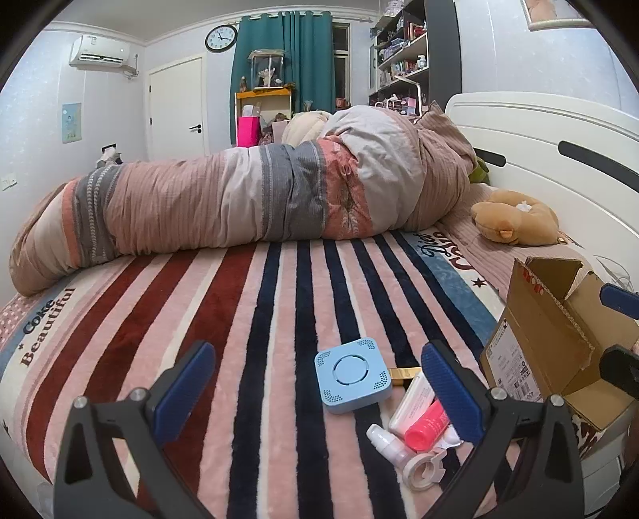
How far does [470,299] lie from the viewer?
16.61 inches

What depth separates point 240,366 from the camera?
11.95 inches

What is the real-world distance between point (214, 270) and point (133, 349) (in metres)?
0.26

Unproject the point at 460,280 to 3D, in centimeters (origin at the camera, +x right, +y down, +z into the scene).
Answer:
(31.5, 2.3, 47.9)

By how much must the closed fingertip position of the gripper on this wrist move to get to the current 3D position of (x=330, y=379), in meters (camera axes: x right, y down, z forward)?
(0.013, 0.091, 0.130)

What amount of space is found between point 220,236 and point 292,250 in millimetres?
179

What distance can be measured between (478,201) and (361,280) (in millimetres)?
545

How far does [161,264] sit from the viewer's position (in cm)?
51.8

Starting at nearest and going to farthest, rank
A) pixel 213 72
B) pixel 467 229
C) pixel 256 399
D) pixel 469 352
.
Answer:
pixel 256 399 → pixel 469 352 → pixel 467 229 → pixel 213 72

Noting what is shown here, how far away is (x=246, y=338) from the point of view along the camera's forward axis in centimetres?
34.9

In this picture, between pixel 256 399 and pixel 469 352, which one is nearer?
pixel 256 399

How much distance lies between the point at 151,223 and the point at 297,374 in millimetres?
473

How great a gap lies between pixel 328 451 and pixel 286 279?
34.3 cm

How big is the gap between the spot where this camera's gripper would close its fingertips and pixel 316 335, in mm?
238

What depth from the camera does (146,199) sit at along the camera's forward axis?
454 millimetres

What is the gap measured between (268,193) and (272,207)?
0.106ft

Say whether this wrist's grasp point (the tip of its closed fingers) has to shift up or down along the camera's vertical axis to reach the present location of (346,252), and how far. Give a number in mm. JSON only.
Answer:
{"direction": "up", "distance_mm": 77}

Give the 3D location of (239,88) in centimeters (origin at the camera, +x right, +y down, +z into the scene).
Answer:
(-90.2, -206.0, 209.9)

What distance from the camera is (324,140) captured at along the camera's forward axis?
60.8 cm

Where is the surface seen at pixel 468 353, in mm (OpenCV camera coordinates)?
(230, 129, 311)

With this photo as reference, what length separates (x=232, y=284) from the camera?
47.3 centimetres

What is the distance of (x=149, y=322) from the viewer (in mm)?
352

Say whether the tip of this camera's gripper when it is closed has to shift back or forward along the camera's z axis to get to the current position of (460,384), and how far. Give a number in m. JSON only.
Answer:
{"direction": "back", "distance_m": 0.058}

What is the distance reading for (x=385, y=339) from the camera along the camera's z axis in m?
0.35

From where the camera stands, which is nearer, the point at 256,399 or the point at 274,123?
the point at 256,399

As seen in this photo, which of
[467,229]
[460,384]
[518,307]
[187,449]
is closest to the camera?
[460,384]

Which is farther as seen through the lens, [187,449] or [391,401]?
[391,401]
